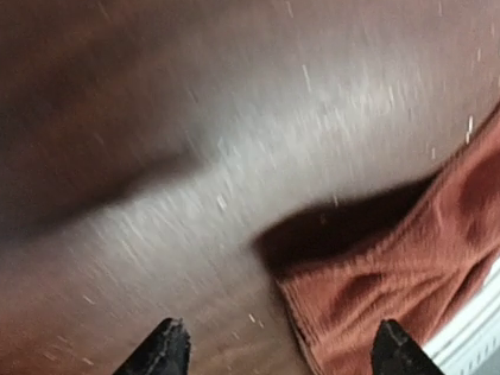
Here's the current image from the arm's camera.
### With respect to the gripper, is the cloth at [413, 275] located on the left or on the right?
right

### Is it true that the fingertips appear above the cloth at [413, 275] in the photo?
no

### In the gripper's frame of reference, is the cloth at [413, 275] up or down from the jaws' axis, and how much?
down by 5.7 cm

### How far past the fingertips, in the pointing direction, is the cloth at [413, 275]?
about 7.9 cm

